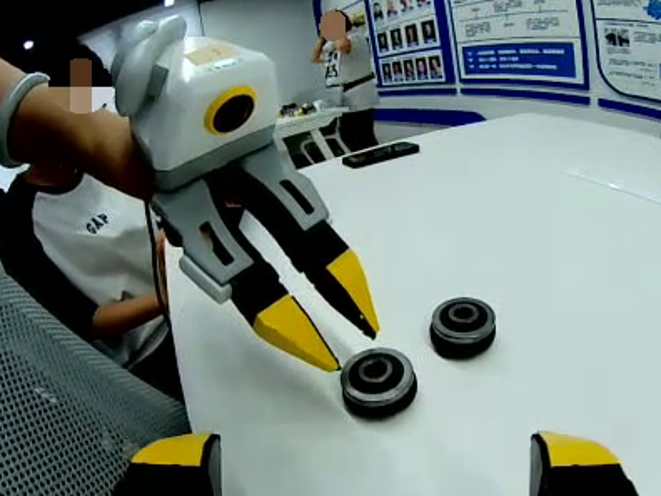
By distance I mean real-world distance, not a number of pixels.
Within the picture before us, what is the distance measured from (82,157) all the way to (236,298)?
150mm

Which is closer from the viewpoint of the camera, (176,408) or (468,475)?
(468,475)

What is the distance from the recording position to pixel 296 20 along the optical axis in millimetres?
3845

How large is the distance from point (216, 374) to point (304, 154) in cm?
214.1

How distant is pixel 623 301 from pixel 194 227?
11.76 inches

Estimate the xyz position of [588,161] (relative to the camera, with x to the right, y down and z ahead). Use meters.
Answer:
(0.460, -0.170, 0.503)

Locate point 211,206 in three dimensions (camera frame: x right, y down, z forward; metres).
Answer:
(-0.064, -0.023, 0.179)

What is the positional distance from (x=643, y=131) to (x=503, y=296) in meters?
2.194

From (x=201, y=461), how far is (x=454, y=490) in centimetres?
12.0

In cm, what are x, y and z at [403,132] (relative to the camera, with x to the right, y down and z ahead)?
(72.6, -120.5, 347.6)

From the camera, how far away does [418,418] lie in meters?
0.173

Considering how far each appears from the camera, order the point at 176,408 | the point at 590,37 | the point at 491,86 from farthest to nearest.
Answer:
the point at 491,86, the point at 590,37, the point at 176,408

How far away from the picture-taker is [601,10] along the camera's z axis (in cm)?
125.9

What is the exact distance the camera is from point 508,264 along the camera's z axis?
28.3cm

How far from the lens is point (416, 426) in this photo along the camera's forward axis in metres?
0.168

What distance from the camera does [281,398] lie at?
20.9cm

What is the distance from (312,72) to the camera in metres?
4.131

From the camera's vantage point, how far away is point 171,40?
139 millimetres

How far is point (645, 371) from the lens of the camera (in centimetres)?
14.2

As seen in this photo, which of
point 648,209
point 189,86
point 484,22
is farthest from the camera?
point 484,22

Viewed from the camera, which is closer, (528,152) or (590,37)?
(528,152)

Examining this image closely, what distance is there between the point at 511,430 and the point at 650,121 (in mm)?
2281
